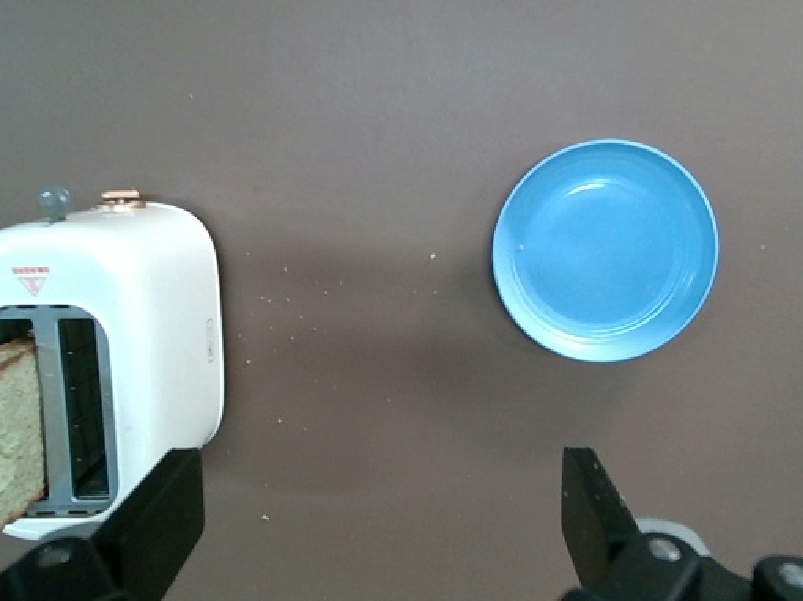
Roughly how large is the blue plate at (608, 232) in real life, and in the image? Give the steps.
True span ~ 19.6 cm
Edges: (493, 250), (717, 250)
Span in the image = 717 - 493 = 224 px
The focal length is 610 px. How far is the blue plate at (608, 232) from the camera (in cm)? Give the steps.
Distance from the camera = focal length * true span / span in the image = 610 * 19.6 / 224 = 53.4 cm
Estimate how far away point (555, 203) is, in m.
0.548
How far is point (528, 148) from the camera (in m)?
0.548
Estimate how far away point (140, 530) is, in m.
0.117
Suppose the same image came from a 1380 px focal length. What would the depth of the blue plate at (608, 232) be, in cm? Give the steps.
Distance from the camera = focal length * true span / span in the image = 1380 * 19.6 / 224 = 120.8 cm
